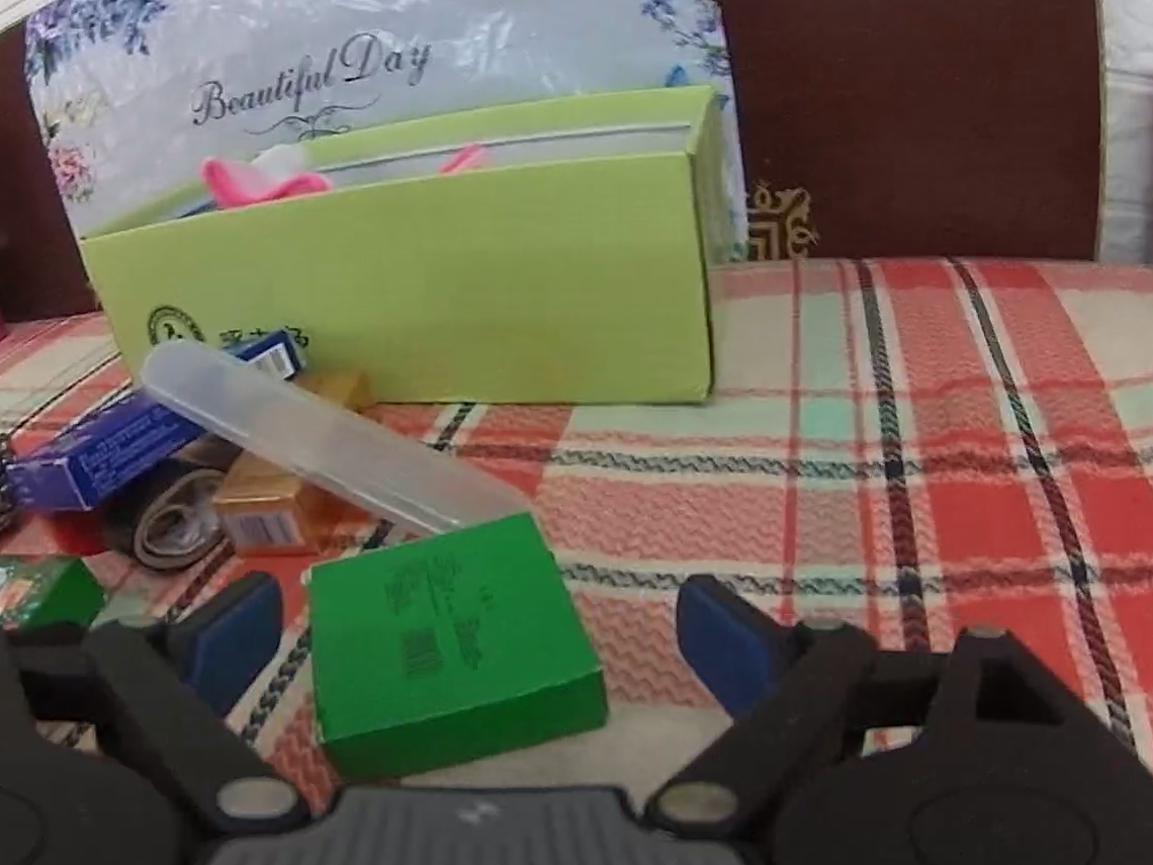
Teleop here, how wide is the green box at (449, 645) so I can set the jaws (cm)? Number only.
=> 5.4
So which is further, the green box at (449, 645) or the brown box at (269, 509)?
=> brown box
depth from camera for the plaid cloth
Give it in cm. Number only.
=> 20.9
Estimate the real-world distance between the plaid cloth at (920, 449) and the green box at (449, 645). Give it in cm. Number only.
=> 16.4
